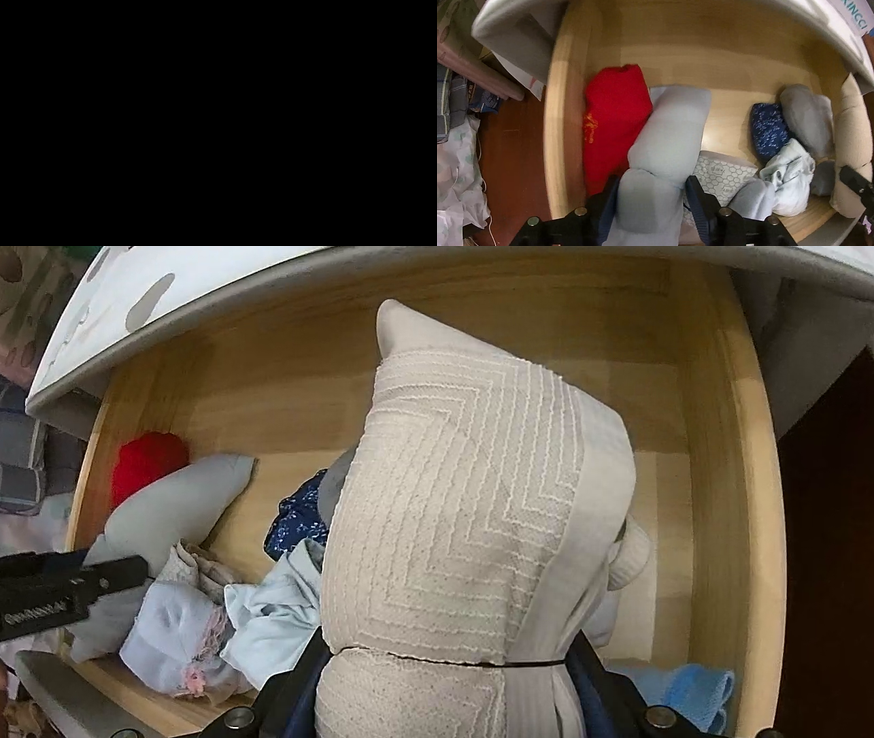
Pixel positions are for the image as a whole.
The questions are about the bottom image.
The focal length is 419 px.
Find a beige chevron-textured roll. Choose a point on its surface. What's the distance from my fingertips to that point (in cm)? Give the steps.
Where the fingertips would meet: pixel (449, 642), depth ≈ 12.9 cm
Beige chevron-textured roll: pixel (469, 513), depth ≈ 8.0 cm
Ahead = object depth − fingertip depth = 8.0 − 12.9 = -4.9 cm
Right of the fingertips ≈ 0.3 cm
Down from the fingertips ≈ -3.9 cm
Total distance = √(ahead² + right² + down²) = √((-4.9)² + 0.3² + (-3.9)²) = 6.3 cm
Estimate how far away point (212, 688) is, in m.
0.202
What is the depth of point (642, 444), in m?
0.201
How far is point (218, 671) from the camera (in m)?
0.203
